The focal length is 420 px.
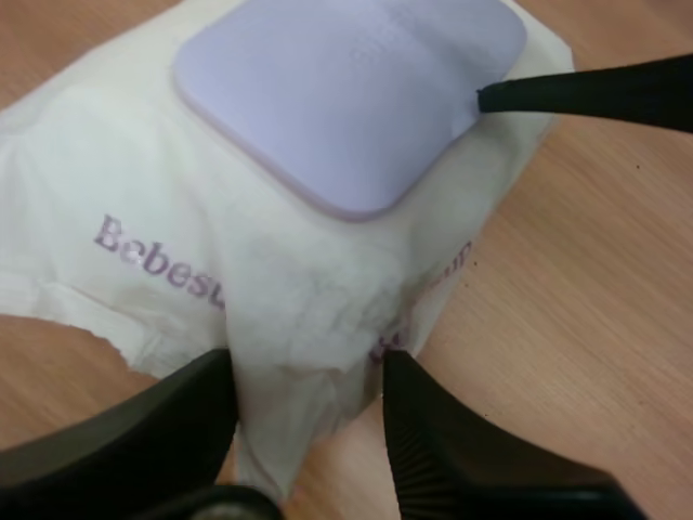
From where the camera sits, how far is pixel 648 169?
0.850 ft

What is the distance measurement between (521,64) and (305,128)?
0.295 ft

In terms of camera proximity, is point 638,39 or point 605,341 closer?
point 605,341

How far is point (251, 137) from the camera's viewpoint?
98 millimetres

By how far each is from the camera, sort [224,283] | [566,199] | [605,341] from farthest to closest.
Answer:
[566,199]
[605,341]
[224,283]

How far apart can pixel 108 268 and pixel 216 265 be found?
29mm

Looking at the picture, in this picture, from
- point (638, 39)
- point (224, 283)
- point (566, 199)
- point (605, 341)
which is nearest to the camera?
point (224, 283)

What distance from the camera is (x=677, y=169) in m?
0.267

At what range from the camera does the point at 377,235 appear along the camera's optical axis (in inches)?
4.07

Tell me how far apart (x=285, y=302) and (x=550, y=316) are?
0.144 meters

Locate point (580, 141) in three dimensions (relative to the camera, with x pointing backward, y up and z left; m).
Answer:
(-0.252, 0.071, -0.137)

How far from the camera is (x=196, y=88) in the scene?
0.100m

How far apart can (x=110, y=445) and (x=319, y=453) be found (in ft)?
0.297

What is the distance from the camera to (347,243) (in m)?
0.101

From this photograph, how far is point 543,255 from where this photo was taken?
0.207 meters

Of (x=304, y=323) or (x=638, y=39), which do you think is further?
(x=638, y=39)

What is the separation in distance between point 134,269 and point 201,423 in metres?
0.041

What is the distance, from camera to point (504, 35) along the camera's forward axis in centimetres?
13.9

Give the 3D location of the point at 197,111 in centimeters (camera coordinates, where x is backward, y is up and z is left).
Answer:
(-10.0, 3.5, 3.7)

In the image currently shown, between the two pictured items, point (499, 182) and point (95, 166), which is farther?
point (499, 182)

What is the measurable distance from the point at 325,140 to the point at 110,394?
0.105m

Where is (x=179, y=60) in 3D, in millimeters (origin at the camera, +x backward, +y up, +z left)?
(-102, 48, 43)

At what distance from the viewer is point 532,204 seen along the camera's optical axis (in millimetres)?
219
